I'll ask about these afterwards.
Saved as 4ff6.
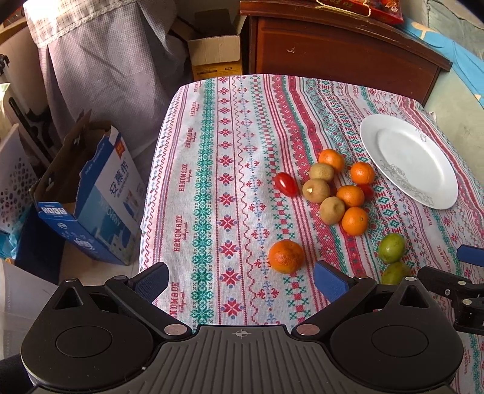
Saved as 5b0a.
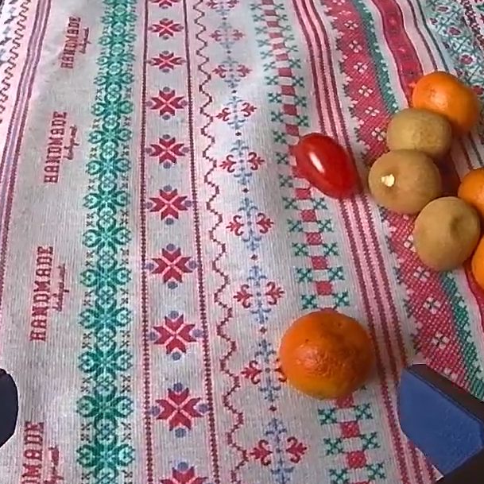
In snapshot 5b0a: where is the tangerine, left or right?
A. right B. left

A. right

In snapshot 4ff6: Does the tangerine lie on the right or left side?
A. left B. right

B. right

